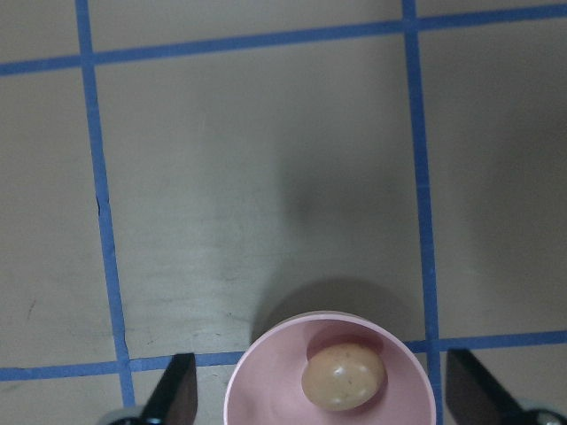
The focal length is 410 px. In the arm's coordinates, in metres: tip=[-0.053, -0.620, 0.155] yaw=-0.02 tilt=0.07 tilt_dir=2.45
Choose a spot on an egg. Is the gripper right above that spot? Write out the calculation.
Egg: pixel (343, 376)
Going straight down, the gripper lands at: (313, 277)
Error right in the image ≈ 0.019 m
Error up in the image ≈ -0.063 m
Image right, in the arm's axes = (cos(yaw), sin(yaw)) = (cos(-0.02), sin(-0.02)) = (1.000, -0.020)
Image up, in the arm's axes = (-sin(yaw), cos(yaw)) = (0.020, 1.000)
Move = error right × image right + error up × image up = 0.019 × (1.000, -0.020) + (-0.063) × (0.020, 1.000) = (0.018, -0.063) m
Target = tip + move = (-0.053, -0.620) + (0.018, -0.063) = (-0.035, -0.683) m
Length of the move = √(0.018² + (-0.063)²) = 0.066 m
Lined up (within 0.02 m)? 0.066 ≥ 0.02, so no
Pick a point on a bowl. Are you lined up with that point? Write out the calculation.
Bowl: pixel (264, 393)
Going straight down, the gripper lands at: (313, 277)
Error right in the image ≈ -0.037 m
Error up in the image ≈ -0.085 m
Image right, in the arm's axes = (cos(yaw), sin(yaw)) = (cos(-0.02), sin(-0.02)) = (1.000, -0.020)
Image up, in the arm's axes = (-sin(yaw), cos(yaw)) = (0.020, 1.000)
Move = error right × image right + error up × image up = -0.037 × (1.000, -0.020) + (-0.085) × (0.020, 1.000) = (-0.039, -0.084) m
Target = tip + move = (-0.053, -0.620) + (-0.039, -0.084) = (-0.092, -0.704) m
Length of the move = √((-0.039)² + (-0.084)²) = 0.093 m
Lined up (within 0.02 m)? 0.093 ≥ 0.02, so no
